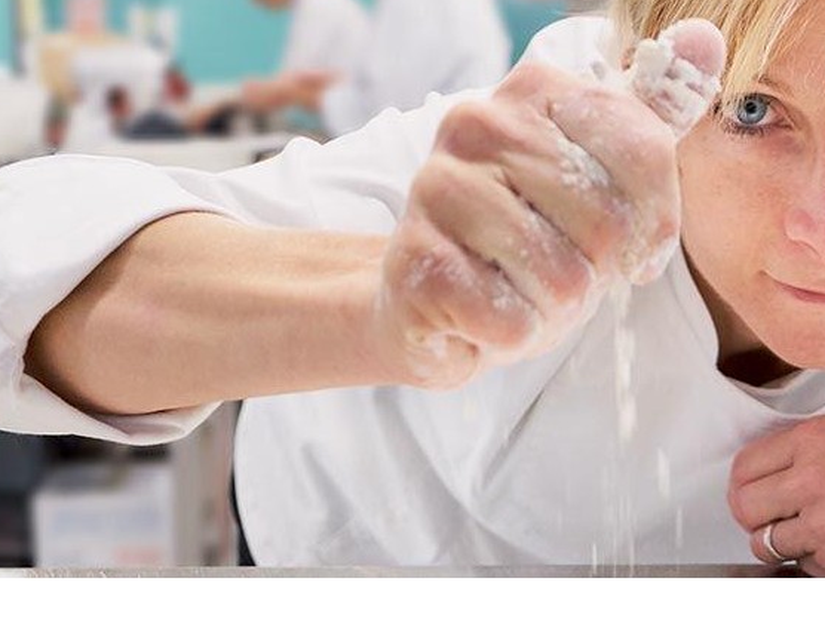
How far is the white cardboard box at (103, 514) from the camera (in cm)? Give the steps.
Opposite edges: (29, 514), (175, 514)
Actual span ~ 21.9 cm
Span in the image = 175 - 29 = 146 px
Focal length ~ 1340 px
Depth = focal length * actual span / span in the image = 1340 * 21.9 / 146 = 201.0 cm
